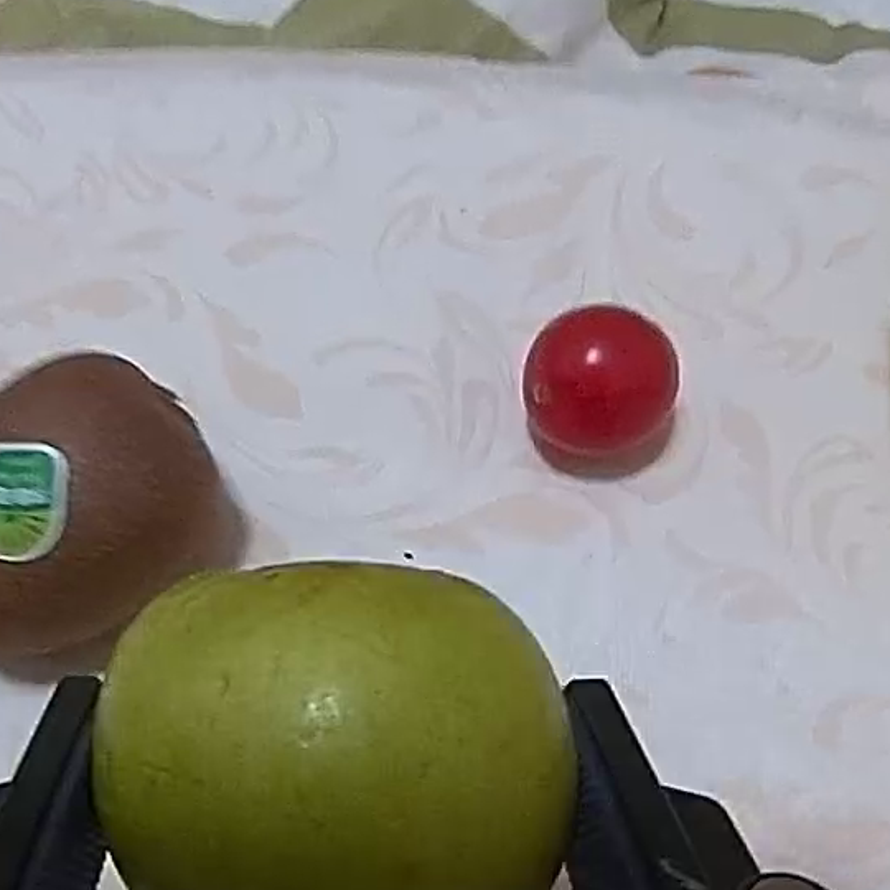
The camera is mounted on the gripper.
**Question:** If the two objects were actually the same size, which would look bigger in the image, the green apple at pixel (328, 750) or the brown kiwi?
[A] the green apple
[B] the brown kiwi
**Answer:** A

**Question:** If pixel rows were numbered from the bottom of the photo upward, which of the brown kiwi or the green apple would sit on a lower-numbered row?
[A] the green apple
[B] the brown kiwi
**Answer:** A

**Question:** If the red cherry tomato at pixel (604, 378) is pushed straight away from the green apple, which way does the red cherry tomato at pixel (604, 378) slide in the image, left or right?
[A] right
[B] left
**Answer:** A

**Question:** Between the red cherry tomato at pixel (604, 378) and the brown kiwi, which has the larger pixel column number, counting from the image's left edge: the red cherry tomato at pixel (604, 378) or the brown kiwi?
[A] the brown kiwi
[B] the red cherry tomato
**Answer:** B

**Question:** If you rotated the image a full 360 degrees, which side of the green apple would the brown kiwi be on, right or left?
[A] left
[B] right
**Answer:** A

